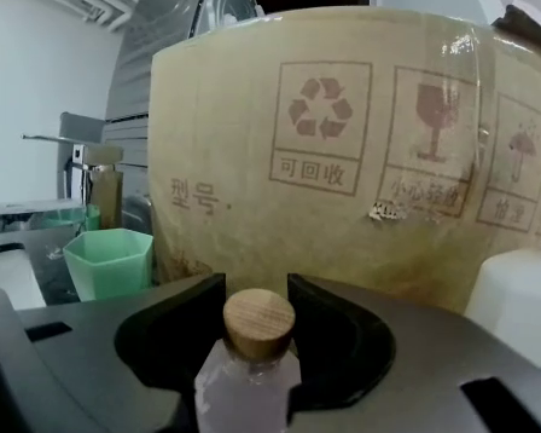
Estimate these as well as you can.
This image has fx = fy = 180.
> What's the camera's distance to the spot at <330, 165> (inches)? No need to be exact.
3 in
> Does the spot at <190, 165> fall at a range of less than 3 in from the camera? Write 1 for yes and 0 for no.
0
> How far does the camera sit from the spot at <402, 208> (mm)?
78 mm
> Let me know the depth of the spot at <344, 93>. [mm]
71 mm
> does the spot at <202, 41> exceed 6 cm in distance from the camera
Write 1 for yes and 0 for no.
1
